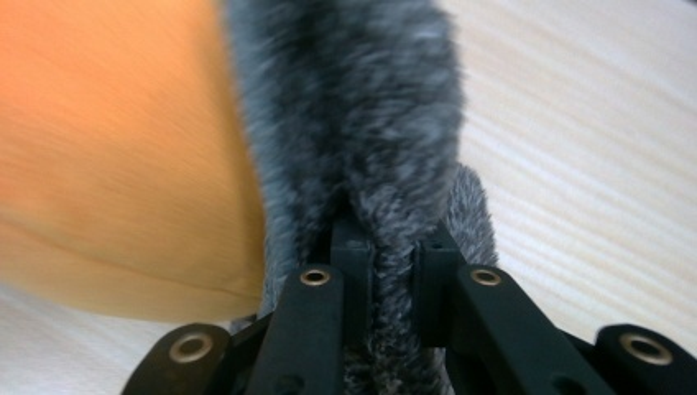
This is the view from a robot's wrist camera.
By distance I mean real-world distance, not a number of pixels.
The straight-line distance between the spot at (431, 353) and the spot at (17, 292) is 6.0 in.
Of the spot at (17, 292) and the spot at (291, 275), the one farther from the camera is the spot at (17, 292).
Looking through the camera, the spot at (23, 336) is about 5.1 in away.
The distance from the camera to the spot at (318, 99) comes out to 3.0 in.
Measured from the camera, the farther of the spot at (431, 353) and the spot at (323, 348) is the spot at (431, 353).
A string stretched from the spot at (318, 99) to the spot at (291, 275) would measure 1.5 in.
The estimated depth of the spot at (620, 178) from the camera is 8.2 in.
